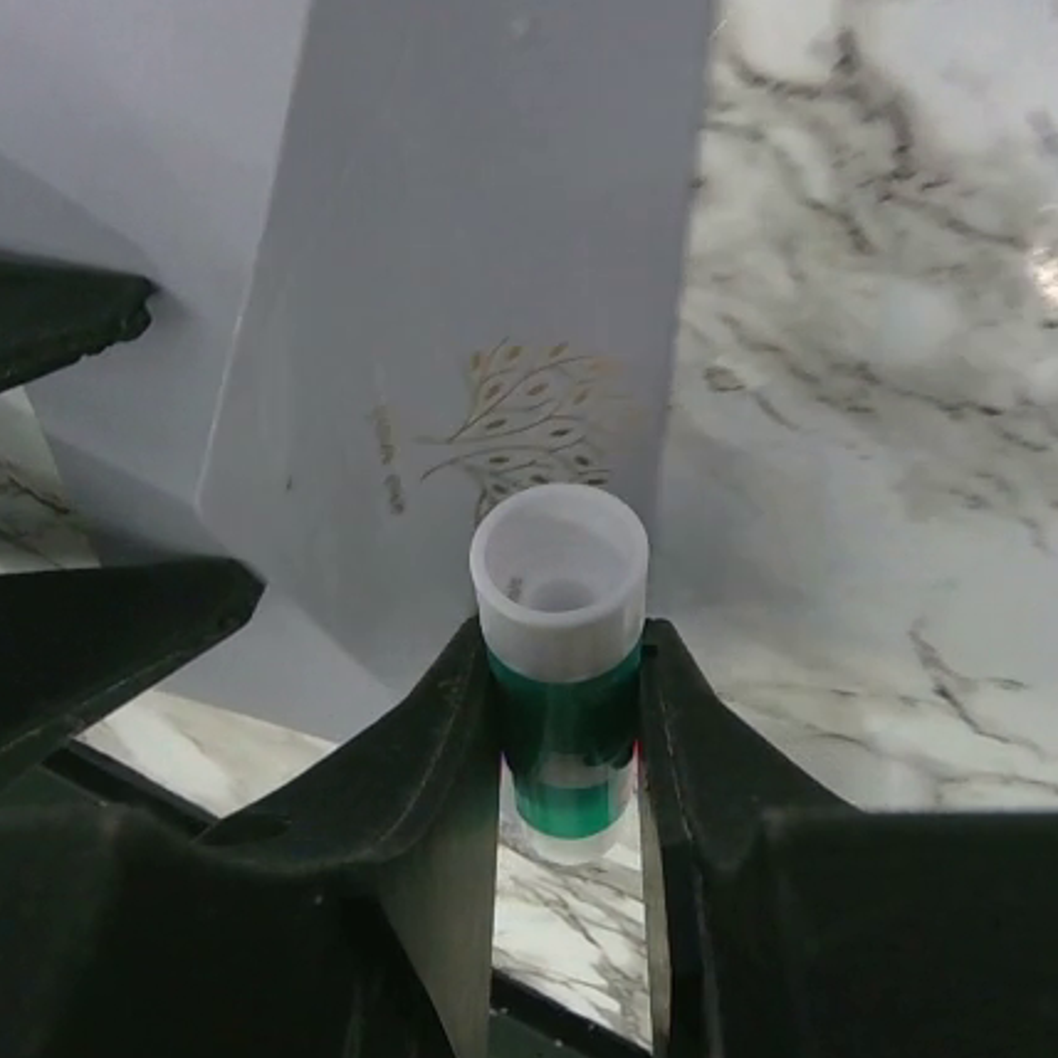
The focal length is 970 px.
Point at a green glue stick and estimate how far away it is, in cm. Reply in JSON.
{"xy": [562, 552], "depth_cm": 11.1}
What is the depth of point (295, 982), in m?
0.053
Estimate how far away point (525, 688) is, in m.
0.117
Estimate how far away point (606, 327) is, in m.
0.124
